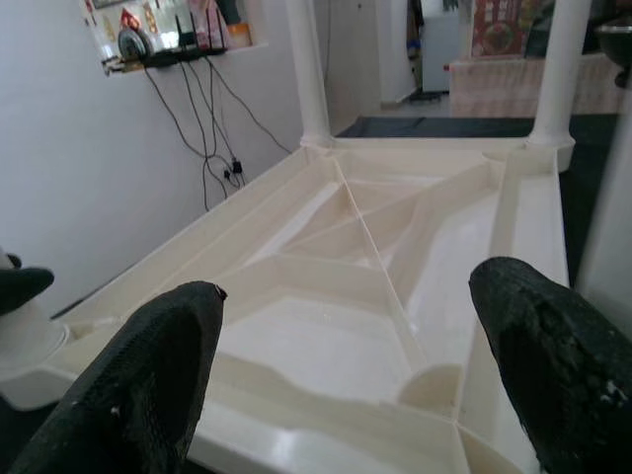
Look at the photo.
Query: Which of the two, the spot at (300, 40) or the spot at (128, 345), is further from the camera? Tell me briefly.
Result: I think the spot at (300, 40).
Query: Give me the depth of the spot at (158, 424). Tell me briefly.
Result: Roughly 6.9 cm from the viewpoint.
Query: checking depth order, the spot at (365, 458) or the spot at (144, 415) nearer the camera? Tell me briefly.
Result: The spot at (144, 415).
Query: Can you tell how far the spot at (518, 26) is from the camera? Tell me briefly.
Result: The depth is 112.5 cm.
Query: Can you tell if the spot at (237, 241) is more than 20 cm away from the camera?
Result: yes
